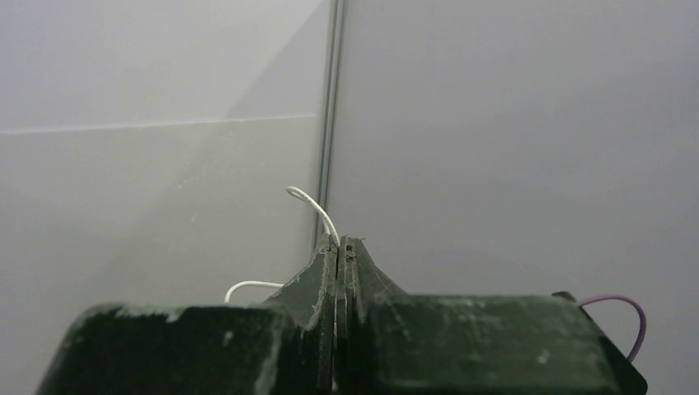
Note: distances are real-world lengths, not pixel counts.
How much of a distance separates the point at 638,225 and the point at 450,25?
56.9 cm

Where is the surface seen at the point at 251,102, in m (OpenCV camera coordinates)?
(-0.215, -0.212, 0.785)

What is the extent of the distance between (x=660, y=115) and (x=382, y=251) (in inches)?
27.18

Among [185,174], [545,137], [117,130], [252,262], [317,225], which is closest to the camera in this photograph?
[117,130]

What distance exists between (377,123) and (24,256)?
0.76 meters

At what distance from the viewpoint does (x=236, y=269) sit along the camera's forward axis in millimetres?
895

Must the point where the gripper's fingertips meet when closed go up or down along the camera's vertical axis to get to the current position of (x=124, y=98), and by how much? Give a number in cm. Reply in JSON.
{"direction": "up", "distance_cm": 17.9}

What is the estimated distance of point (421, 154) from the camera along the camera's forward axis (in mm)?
906

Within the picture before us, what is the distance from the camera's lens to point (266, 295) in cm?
103.2

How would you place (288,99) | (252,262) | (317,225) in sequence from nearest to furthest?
(288,99) < (252,262) < (317,225)

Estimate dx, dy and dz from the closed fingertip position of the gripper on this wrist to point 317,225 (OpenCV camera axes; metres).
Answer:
(-0.098, 0.070, 0.994)

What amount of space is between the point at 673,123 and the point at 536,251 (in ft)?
1.14

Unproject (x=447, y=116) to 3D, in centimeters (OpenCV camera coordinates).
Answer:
(23.3, -19.5, 84.8)

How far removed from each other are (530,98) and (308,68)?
1.720 ft

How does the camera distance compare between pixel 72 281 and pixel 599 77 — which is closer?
pixel 72 281

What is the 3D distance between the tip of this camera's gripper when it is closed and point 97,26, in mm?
577

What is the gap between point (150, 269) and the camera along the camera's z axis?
0.69 meters

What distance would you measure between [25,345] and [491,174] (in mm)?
922

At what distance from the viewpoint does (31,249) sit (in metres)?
0.52

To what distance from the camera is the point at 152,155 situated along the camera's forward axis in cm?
63.1

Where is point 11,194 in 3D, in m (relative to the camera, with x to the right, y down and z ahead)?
(-0.463, -0.005, 0.483)

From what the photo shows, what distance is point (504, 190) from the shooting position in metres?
0.82

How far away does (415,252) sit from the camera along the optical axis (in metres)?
0.98

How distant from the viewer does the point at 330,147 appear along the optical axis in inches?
41.44

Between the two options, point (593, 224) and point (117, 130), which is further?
point (593, 224)

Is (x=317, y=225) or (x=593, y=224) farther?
(x=317, y=225)

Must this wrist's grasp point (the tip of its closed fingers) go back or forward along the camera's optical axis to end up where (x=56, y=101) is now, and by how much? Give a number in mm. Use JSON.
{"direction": "forward", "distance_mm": 345}
